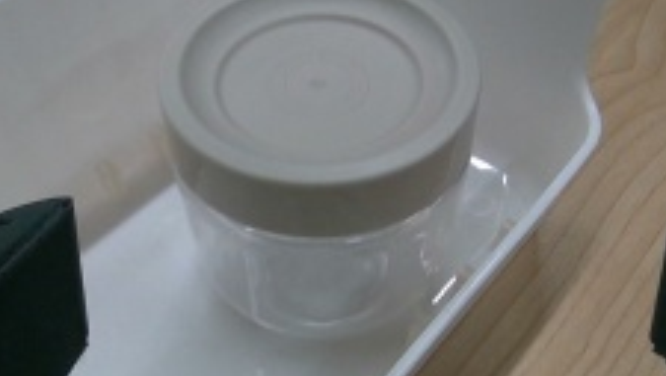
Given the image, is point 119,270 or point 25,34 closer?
point 25,34

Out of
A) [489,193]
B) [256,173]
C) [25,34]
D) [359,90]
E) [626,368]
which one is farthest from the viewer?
[489,193]

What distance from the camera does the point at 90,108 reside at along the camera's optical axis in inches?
8.42

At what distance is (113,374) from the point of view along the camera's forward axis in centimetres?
20.2

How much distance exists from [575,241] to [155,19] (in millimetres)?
168

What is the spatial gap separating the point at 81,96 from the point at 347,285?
111 millimetres

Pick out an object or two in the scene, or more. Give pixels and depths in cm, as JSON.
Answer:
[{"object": "jar", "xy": [321, 128], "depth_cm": 15.0}]

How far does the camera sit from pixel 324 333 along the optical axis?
186mm

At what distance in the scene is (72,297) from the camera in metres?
0.088

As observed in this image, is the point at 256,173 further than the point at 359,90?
No

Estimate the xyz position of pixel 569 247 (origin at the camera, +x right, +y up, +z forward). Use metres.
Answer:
(0.085, -0.021, 0.234)

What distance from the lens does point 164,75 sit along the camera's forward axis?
0.506 ft

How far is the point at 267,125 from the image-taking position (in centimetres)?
15.1

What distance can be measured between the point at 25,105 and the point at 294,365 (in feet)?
0.383

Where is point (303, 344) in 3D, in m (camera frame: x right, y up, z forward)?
(-0.010, -0.051, 0.208)

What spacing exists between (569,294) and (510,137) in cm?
6.0

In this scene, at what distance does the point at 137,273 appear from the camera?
0.735 feet

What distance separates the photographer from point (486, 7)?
0.705 feet
